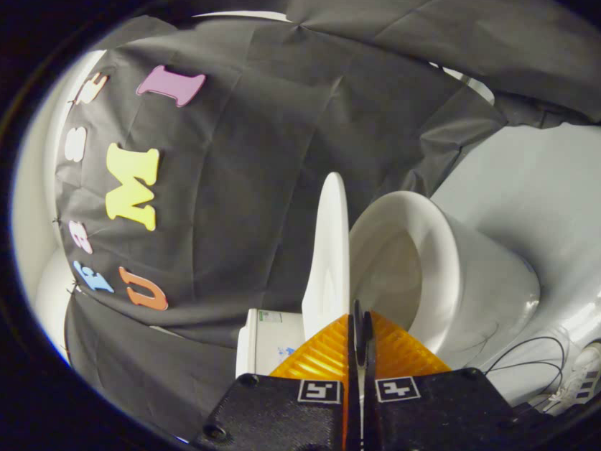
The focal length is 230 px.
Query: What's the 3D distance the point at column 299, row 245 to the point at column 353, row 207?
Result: About 33.7 cm.
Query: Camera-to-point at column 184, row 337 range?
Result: About 127.5 cm.
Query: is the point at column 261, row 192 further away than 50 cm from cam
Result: Yes.
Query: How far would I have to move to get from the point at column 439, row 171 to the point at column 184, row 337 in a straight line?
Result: About 192.4 cm.
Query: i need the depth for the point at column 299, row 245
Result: About 112.9 cm.
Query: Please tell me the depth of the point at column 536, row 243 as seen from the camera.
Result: About 33.9 cm.
